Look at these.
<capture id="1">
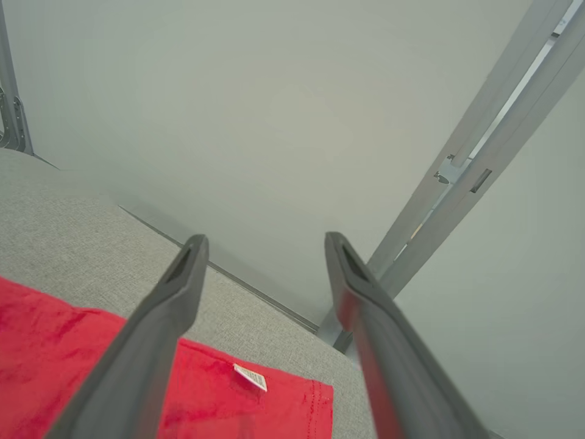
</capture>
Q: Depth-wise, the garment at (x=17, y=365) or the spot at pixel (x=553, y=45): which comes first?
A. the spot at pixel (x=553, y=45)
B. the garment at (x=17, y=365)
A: B
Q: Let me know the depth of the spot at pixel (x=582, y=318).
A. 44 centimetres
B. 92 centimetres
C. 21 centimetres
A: A
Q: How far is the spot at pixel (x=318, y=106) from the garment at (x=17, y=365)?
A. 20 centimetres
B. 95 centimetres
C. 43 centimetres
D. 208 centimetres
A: C
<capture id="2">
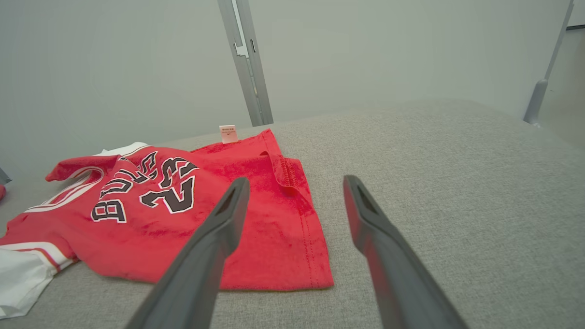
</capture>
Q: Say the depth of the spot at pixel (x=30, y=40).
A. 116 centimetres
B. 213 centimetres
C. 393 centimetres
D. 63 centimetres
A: D
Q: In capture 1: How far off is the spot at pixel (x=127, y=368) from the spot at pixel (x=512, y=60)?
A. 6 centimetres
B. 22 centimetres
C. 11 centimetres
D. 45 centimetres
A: D
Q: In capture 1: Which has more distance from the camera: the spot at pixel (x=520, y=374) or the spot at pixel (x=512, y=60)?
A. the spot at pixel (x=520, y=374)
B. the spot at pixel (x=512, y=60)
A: A
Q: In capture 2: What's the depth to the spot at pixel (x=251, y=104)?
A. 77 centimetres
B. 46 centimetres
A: A
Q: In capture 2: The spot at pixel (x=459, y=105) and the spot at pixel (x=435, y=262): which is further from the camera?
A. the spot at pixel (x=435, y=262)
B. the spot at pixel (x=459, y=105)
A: B
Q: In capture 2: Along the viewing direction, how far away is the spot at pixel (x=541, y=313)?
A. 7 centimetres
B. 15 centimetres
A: B
